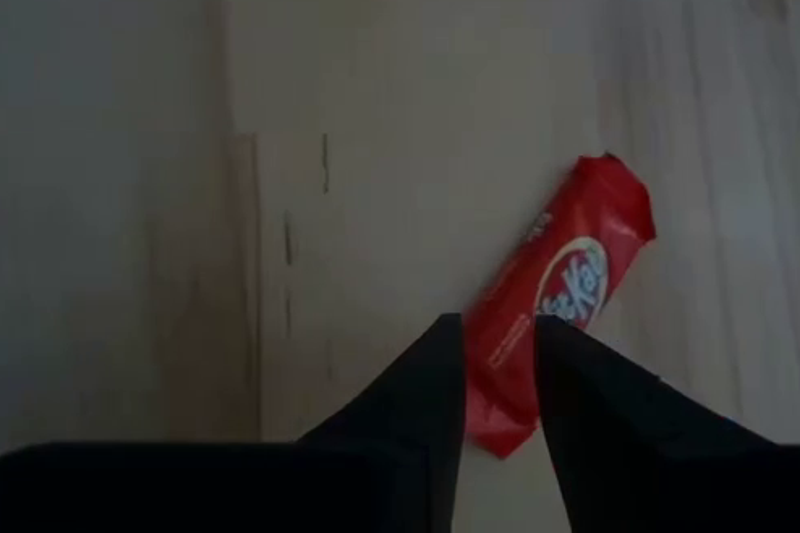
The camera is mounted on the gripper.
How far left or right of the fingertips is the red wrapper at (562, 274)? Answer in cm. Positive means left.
-1.9
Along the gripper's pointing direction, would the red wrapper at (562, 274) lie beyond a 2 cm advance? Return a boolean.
true
